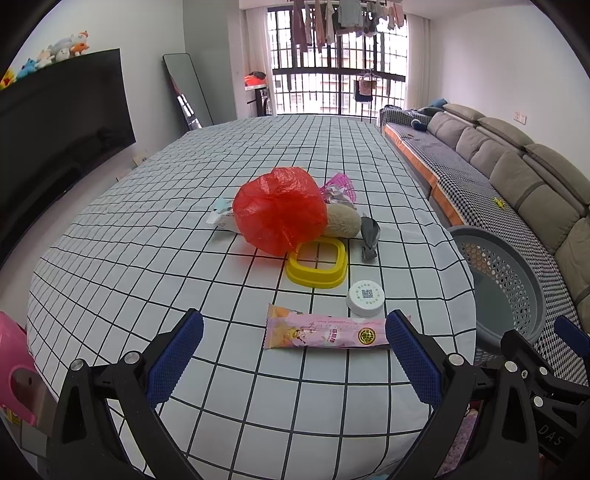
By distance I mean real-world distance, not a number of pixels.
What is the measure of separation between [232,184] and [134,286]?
0.278m

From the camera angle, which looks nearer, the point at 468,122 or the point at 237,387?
the point at 237,387

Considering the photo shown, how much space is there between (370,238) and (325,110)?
3959mm

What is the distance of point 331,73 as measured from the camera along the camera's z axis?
115.72 inches

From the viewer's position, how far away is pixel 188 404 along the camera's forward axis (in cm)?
14.6

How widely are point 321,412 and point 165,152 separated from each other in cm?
92.8

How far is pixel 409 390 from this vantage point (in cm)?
14.8

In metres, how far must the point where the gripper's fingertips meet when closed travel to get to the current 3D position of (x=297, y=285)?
0.115

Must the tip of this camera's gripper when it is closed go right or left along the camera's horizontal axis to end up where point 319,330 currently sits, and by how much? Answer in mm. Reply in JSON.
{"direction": "right", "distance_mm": 21}

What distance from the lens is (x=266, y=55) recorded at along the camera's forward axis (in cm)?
261.6

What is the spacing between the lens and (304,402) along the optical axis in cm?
15.3

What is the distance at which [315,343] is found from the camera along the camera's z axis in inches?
6.94

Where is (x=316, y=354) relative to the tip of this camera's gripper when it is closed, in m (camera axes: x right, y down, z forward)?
(0.019, 0.060, 0.055)

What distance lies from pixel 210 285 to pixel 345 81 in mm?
4087

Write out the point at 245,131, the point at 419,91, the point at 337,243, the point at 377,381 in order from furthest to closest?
the point at 419,91 > the point at 245,131 > the point at 337,243 > the point at 377,381

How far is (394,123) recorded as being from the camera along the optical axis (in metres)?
2.274

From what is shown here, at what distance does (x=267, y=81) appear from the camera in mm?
2879

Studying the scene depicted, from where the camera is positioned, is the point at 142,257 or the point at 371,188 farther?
the point at 371,188

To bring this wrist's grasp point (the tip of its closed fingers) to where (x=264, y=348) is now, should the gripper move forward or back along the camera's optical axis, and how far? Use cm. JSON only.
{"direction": "forward", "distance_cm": 6.1}

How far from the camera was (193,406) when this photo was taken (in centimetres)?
14.5

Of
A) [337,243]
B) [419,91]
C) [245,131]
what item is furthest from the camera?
[419,91]

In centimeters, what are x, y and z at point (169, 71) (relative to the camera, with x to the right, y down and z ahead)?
(-119.6, -166.8, 140.5)

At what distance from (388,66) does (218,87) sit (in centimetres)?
290.2

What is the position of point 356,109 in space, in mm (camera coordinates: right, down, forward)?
(1059, -2396, 3305)

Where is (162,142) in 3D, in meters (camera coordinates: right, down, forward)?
(-1.207, -0.950, 1.633)

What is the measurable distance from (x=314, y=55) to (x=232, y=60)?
191.1 cm

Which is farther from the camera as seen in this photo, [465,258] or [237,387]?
[465,258]
